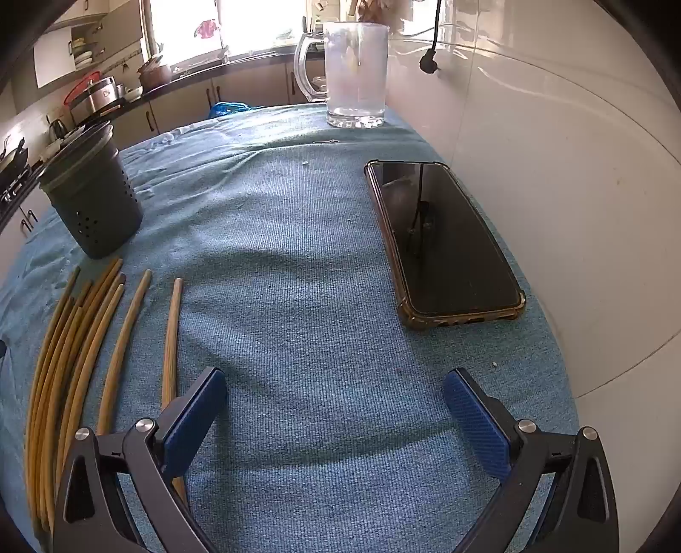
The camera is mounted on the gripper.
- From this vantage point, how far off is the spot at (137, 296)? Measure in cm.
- About 13.3cm
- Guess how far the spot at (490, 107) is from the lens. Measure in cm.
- About 26.5cm
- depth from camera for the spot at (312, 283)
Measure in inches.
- About 5.7in
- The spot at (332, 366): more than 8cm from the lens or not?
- Yes
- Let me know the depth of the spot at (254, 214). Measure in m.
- About 0.181m
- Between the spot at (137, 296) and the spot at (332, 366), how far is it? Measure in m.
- About 0.131m
